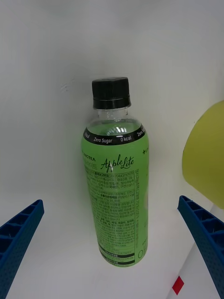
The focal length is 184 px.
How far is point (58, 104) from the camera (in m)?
0.169
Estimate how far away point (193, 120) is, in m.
0.261
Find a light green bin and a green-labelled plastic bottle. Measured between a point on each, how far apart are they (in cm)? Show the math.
Light green bin: pixel (208, 154), depth ≈ 24.0 cm
Green-labelled plastic bottle: pixel (117, 187), depth ≈ 15.7 cm
Gap in the image plane ≈ 12.5 cm
Depth gap = 24.0 - 15.7 = 8.3 cm
Straight-line distance = sqrt(gap in the image plane^2 + depth gap^2) = sqrt(12.5^2 + 8.3^2) = 15.0 cm
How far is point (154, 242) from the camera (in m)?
0.339
